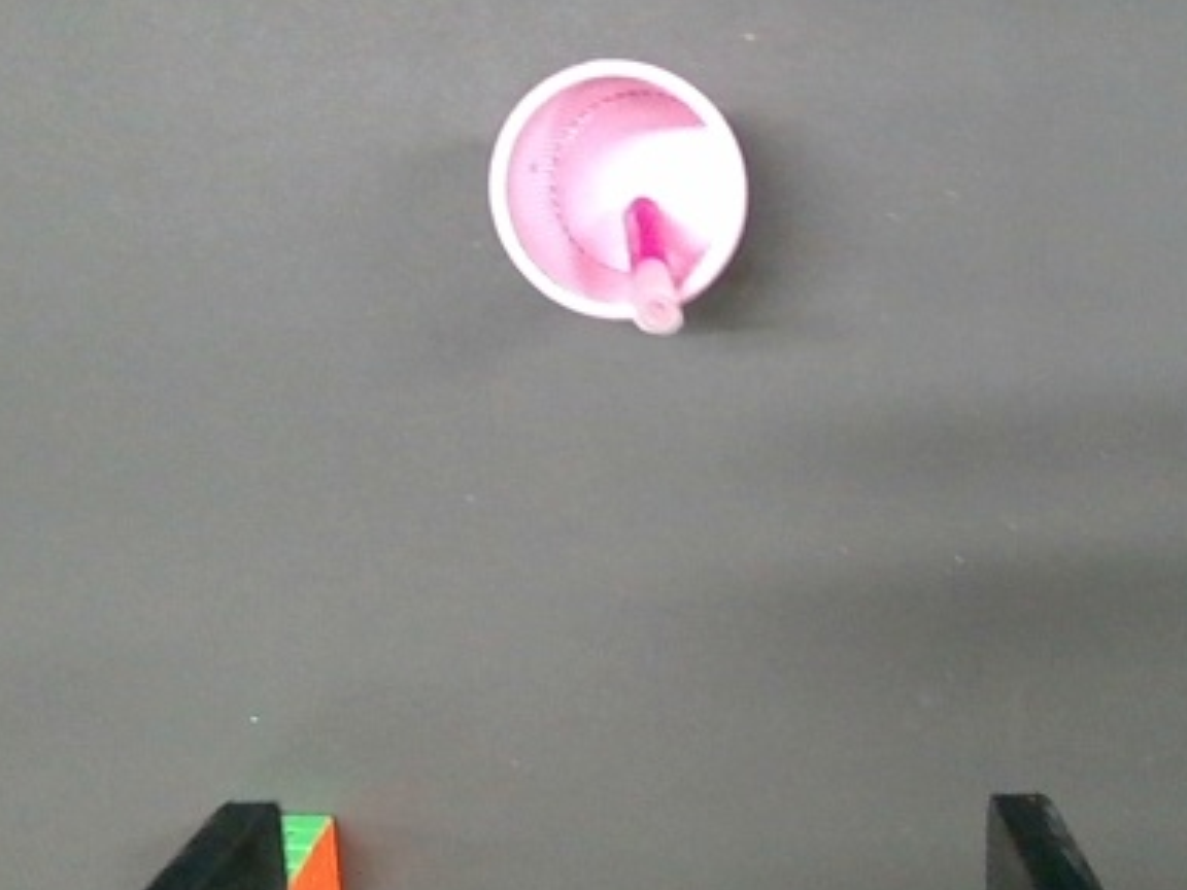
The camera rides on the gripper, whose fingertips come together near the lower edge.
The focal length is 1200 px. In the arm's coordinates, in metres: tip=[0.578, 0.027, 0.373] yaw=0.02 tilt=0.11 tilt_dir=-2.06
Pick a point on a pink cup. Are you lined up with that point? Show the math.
Pink cup: pixel (616, 171)
Going straight down, the gripper lands at: (738, 409)
Error right in the image ≈ -0.050 m
Error up in the image ≈ 0.105 m
Image right, in the arm's axes = (cos(yaw), sin(yaw)) = (cos(0.02), sin(0.02)) = (1.000, 0.020)
Image up, in the arm's axes = (-sin(yaw), cos(yaw)) = (-0.020, 1.000)
Move = error right × image right + error up × image up = -0.050 × (1.000, 0.020) + 0.105 × (-0.020, 1.000) = (-0.052, 0.104) m
Goal = tip + move = (0.578, 0.027) + (-0.052, 0.104) = (0.526, 0.131) m
Length of the move = √((-0.052)² + 0.104²) = 0.116 m
Lined up (within 0.02 m)? 0.116 ≥ 0.02, so no
